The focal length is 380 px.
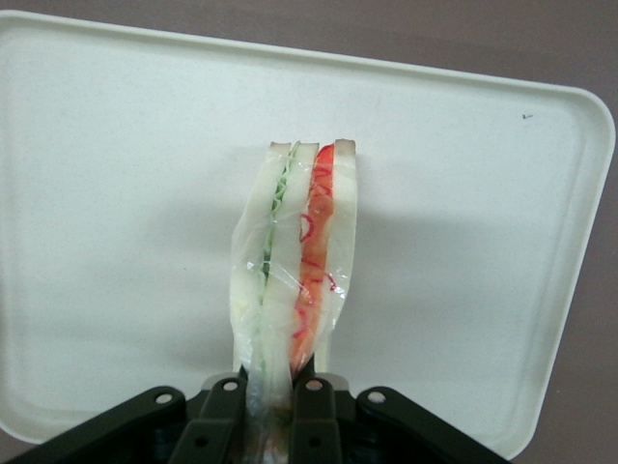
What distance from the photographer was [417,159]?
234 millimetres

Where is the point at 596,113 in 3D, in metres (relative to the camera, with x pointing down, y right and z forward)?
(-0.076, 0.174, 0.228)

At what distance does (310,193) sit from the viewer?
172mm

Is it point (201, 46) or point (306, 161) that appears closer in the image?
point (306, 161)

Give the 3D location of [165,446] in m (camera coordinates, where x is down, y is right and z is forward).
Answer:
(0.059, -0.041, 0.105)

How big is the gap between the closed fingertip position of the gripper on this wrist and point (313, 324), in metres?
0.032

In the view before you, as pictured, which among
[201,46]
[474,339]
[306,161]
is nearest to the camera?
[306,161]

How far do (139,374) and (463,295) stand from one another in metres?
0.229

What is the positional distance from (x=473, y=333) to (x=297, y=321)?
0.574ft

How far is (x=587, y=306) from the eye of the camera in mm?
264

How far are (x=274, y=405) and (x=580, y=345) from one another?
10.09 inches

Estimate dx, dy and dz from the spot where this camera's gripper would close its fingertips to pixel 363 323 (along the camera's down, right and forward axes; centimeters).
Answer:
(0.7, 4.8, 9.3)

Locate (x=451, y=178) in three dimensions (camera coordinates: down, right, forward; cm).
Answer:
(-3.7, 8.9, 23.8)

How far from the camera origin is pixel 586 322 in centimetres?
26.7

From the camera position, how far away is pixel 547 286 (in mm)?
256

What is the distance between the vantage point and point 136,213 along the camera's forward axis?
0.762 feet

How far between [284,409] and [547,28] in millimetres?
256

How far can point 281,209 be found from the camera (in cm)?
16.6

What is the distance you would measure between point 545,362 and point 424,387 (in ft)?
0.289

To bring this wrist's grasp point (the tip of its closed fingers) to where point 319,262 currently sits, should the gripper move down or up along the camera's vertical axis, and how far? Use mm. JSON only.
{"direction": "up", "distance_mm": 42}

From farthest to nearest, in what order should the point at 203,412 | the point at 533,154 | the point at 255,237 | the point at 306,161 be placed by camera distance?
the point at 533,154, the point at 306,161, the point at 255,237, the point at 203,412

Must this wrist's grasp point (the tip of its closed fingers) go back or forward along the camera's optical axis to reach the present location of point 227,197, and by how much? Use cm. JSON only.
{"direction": "forward", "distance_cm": 6.9}

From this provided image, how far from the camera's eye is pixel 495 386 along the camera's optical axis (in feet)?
0.895

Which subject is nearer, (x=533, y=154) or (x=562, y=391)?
(x=533, y=154)

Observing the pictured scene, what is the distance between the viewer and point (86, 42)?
8.26 inches

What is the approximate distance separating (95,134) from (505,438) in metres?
0.354
